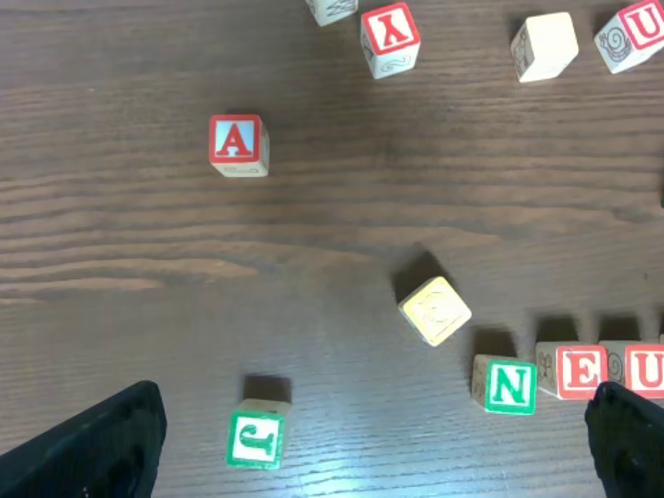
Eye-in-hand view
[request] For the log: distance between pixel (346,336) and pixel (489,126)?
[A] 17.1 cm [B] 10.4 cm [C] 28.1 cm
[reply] [A]
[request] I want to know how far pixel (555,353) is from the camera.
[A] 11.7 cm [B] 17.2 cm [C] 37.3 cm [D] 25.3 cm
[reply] [D]
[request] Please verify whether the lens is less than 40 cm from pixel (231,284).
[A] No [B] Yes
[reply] [B]
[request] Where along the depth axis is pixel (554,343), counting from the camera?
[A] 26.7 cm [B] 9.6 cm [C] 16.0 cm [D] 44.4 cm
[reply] [A]
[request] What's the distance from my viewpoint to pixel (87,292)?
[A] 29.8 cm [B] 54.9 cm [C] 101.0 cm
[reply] [A]
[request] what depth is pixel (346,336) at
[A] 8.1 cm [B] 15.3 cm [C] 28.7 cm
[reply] [C]
